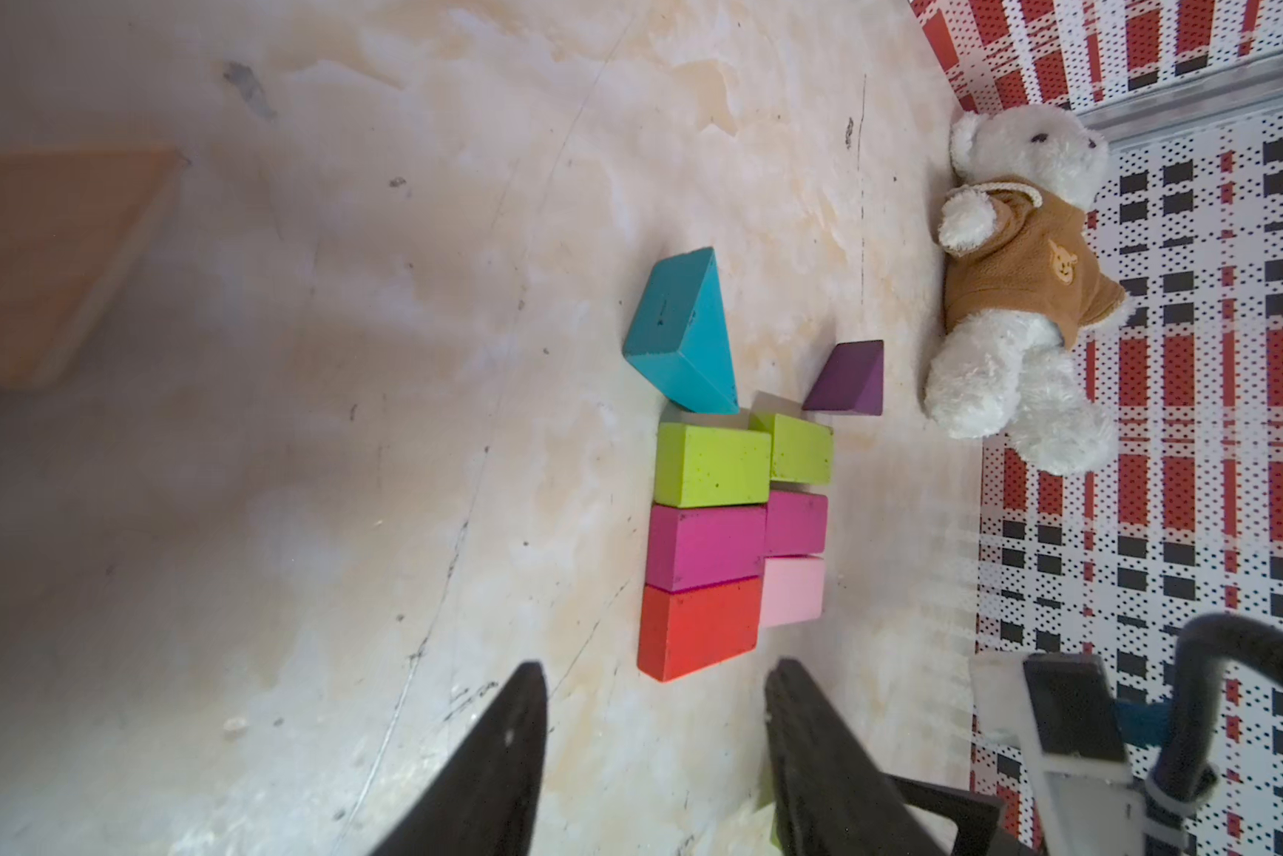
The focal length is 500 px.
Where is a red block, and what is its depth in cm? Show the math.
Location: (699, 629)
Edge pixels: (697, 589), (703, 668)
Apparent size = sqrt((703 - 697)**2 + (668 - 589)**2) = 79 px
Real size ~ 3.0 cm
Depth = focal length * real size / apparent size = 500 * 3.0 / 79 = 19.0 cm
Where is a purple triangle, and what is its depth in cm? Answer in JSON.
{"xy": [847, 388], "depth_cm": 27.4}
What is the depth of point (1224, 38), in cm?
45.5
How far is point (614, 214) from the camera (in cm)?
18.1
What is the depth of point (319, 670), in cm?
11.8
